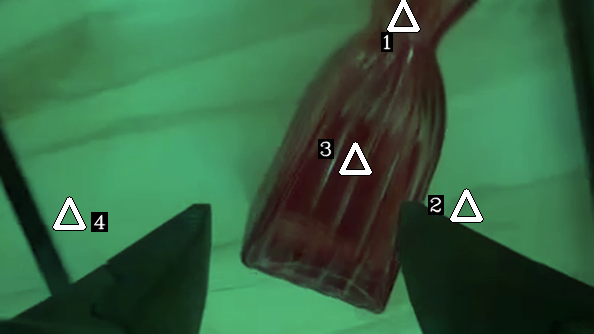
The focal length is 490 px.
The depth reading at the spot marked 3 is 15.9 cm.
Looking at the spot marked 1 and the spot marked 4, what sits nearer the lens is the spot marked 1.
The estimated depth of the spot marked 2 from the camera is 21.2 cm.
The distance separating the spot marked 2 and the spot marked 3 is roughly 7.7 cm.
